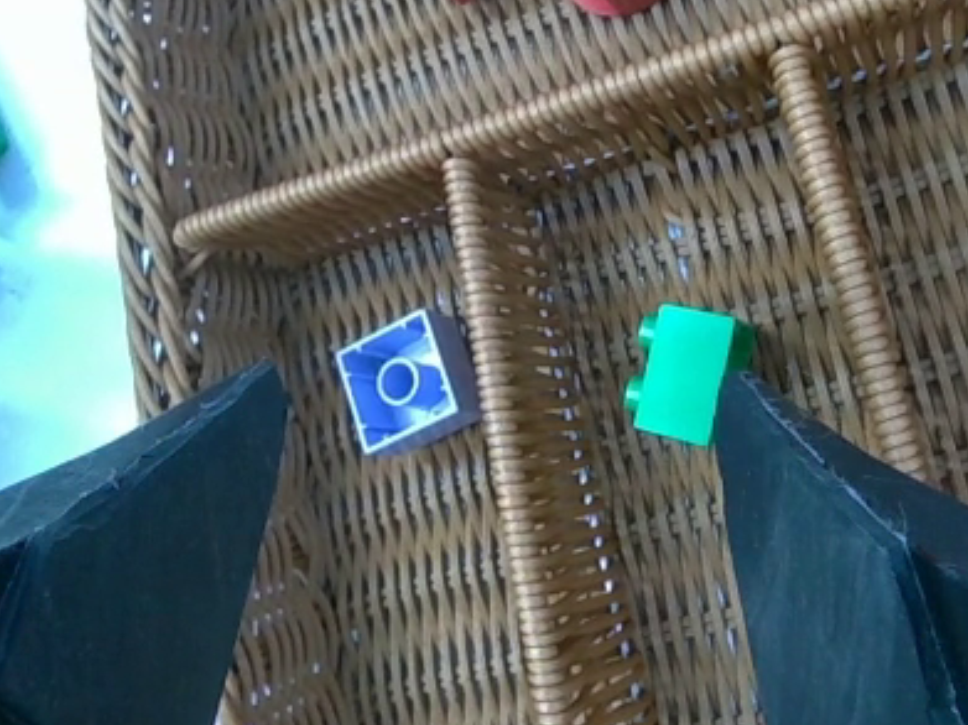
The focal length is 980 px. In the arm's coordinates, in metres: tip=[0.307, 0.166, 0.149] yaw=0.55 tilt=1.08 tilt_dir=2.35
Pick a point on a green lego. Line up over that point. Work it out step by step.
Green lego: pixel (694, 345)
Where the gripper would land: (661, 406)
Offset right in the picture ≈ 0.009 m
Offset up in the picture ≈ 0.014 m
Picture right, in the arm's axes = (cos(yaw), sin(yaw)) = (cos(0.55), sin(0.55)) = (0.853, 0.523)
Picture up, in the arm's axes = (-sin(yaw), cos(yaw)) = (-0.523, 0.853)
Move = offset right · picture right + offset up · picture up = 0.009 · (0.853, 0.523) + 0.014 · (-0.523, 0.853) = (0.000, 0.017) m
Target = tip + move = (0.307, 0.166) + (0.000, 0.017) = (0.307, 0.183) m
Length of the move = √(0.000² + 0.017²) = 0.017 m
Lined up already (within 0.02 m)? 0.017 < 0.02, so yes
